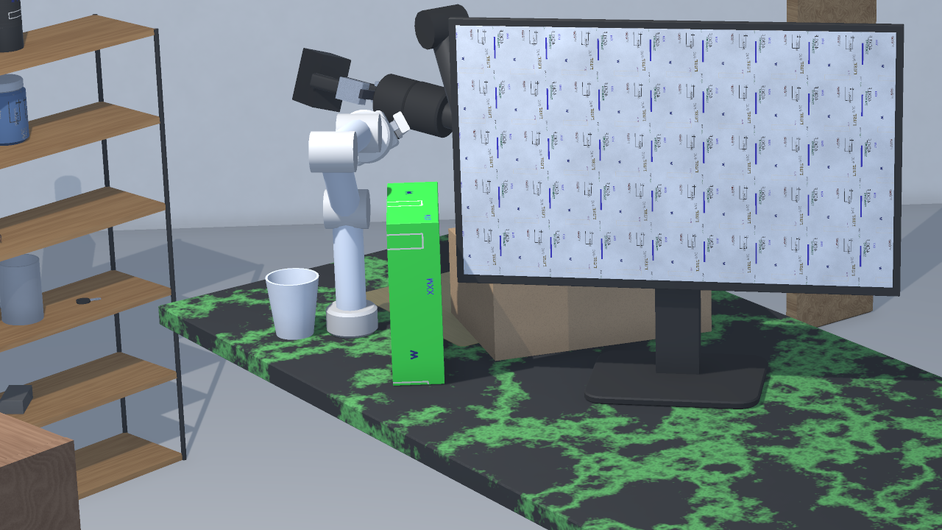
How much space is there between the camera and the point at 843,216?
378.1 cm

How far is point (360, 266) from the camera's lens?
13.367ft

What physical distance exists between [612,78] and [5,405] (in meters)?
1.787

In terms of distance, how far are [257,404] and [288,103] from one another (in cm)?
110.6

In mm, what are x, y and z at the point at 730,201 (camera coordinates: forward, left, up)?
(3801, -321, 79)

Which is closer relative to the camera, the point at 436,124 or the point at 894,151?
the point at 894,151

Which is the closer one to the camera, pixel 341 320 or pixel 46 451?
pixel 46 451

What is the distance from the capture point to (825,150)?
375.8 centimetres

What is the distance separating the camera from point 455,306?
414.7 centimetres

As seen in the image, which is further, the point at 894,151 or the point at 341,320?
the point at 341,320

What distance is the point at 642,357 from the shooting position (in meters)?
3.958

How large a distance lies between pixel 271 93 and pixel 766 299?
3.927 ft

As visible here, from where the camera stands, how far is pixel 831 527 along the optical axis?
11.335ft

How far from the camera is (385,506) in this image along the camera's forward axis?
17.079 ft

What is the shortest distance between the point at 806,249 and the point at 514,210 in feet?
1.207

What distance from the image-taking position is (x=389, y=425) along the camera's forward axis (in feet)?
12.437

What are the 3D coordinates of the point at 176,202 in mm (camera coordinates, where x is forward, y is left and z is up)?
(6670, 639, 137)
